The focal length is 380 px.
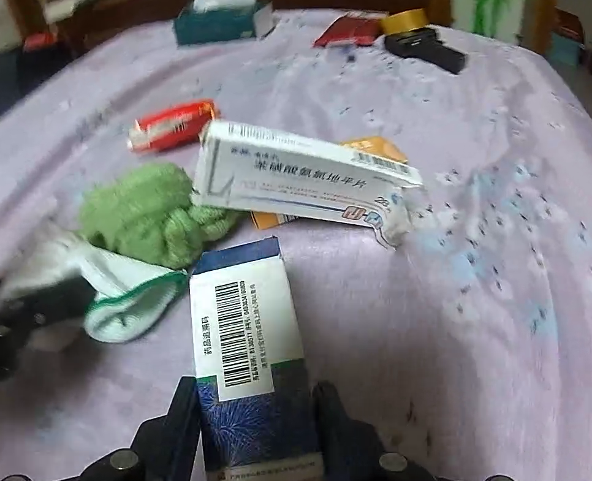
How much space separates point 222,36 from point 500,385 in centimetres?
58.3

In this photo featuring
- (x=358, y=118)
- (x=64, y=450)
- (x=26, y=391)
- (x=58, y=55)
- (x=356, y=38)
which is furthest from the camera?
(x=58, y=55)

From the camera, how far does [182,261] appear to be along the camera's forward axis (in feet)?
0.650

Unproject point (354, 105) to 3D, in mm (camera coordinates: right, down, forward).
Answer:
(59, -133, 352)

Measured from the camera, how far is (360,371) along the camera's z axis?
0.549 feet

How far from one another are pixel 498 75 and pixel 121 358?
531 millimetres

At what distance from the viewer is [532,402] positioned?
14.5 cm

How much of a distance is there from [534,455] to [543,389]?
0.115ft

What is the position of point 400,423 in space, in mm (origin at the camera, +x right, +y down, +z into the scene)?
(48, 79, 148)

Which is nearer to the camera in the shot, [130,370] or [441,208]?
[130,370]

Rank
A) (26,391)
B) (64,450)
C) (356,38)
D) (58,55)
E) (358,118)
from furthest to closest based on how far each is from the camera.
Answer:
(58,55)
(356,38)
(358,118)
(26,391)
(64,450)

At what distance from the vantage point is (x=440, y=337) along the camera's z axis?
176mm

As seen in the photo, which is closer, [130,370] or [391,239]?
[130,370]

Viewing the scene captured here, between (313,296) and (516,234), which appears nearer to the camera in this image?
(313,296)

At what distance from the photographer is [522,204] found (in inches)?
9.54

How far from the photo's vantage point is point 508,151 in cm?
29.1

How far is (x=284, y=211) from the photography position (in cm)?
20.5

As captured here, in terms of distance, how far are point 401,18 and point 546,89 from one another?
23.2cm

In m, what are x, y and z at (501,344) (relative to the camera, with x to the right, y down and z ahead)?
(0.109, 0.049, 0.170)

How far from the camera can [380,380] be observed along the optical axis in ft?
0.535

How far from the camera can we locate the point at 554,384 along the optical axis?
5.89 inches

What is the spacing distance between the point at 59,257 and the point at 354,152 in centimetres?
16.2
